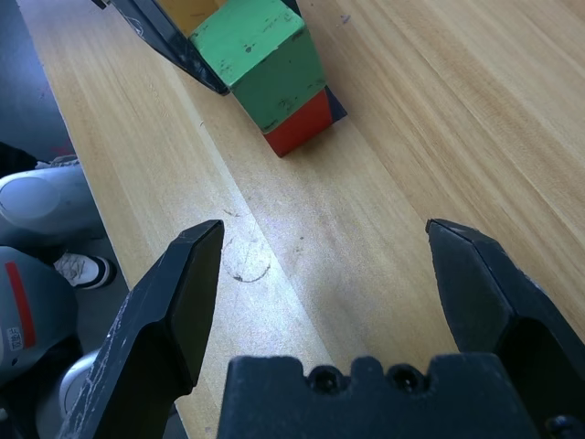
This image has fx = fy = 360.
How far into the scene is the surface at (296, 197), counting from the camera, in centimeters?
About 21.3 cm.

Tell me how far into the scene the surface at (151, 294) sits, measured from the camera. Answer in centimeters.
About 8.3 cm.

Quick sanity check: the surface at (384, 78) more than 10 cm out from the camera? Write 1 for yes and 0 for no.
1

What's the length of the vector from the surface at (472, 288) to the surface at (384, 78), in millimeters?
About 165 mm.

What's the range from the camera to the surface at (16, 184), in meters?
About 0.408 m.

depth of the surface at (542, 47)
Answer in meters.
About 0.205 m.

